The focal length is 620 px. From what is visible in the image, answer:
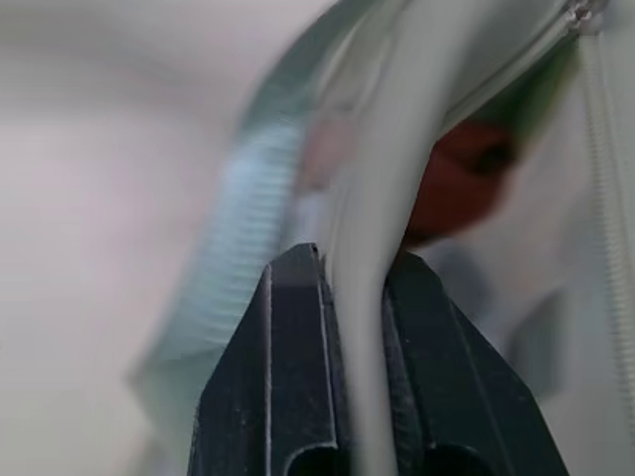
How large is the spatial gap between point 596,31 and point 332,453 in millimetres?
84

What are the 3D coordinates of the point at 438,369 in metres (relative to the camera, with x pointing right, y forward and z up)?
(0.012, 0.065, -0.014)

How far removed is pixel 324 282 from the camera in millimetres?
75

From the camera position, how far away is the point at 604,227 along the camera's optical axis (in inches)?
3.47

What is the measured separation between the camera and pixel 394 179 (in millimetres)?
79

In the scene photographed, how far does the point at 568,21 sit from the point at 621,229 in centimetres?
3.8

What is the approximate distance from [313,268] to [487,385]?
2.5 cm

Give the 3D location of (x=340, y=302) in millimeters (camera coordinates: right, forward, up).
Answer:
(2, 72, -7)

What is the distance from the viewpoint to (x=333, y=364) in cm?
6.5

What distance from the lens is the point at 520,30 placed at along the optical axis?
10.0 centimetres

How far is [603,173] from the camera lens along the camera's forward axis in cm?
9.2

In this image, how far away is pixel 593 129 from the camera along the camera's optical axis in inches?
3.80

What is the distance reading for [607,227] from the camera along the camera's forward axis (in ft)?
0.288

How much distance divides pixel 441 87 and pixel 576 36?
0.104 ft

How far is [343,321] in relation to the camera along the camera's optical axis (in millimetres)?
70

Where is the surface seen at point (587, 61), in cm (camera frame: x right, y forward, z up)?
(4.3, 10.2, 2.8)
